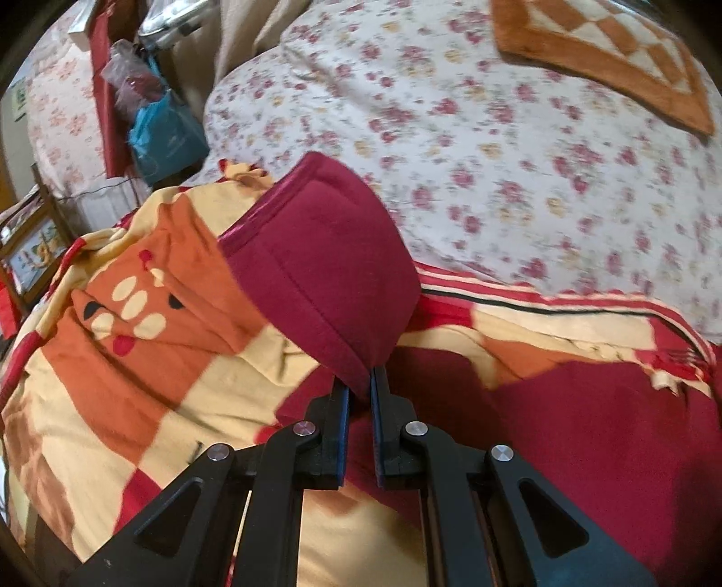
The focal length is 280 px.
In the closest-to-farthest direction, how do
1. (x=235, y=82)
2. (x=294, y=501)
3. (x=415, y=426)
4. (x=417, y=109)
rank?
1. (x=294, y=501)
2. (x=415, y=426)
3. (x=417, y=109)
4. (x=235, y=82)

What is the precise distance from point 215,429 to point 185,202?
29.5 cm

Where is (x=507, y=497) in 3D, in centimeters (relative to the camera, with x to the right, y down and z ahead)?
(3.5, 4.6, 4.7)

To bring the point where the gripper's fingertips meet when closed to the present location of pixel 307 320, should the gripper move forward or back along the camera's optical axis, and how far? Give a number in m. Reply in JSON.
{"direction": "back", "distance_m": 0.046}

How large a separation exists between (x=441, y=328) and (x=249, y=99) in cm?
51.1

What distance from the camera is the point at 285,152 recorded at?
1.240 ft

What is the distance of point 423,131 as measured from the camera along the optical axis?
30.7 centimetres

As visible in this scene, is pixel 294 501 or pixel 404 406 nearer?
pixel 294 501

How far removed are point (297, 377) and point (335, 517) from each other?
141 millimetres

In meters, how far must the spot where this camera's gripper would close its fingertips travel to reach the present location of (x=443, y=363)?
0.09

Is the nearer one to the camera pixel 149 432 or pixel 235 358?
pixel 149 432

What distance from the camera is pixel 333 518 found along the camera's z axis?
144 millimetres

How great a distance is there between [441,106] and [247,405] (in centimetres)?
40.9

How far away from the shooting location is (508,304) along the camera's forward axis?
0.28 m

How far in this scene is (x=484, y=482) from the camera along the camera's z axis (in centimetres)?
6.1

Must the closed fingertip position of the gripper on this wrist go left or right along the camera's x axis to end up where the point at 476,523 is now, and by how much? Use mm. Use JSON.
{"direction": "right", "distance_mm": 25}

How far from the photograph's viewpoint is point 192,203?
1.021 ft

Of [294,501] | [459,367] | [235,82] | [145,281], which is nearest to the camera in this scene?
[294,501]

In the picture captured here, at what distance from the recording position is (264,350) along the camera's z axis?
0.26 metres

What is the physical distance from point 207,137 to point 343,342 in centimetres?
62.7

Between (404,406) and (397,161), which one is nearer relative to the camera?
(404,406)

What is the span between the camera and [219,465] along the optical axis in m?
0.06

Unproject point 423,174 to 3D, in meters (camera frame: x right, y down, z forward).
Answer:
(0.077, -0.158, 0.309)

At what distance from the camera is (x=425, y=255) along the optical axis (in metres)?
0.33

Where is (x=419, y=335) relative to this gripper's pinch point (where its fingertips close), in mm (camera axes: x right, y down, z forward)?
(59, -2, 145)

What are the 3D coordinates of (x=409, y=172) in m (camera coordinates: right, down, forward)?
(0.060, -0.162, 0.315)

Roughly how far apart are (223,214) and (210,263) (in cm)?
8.1
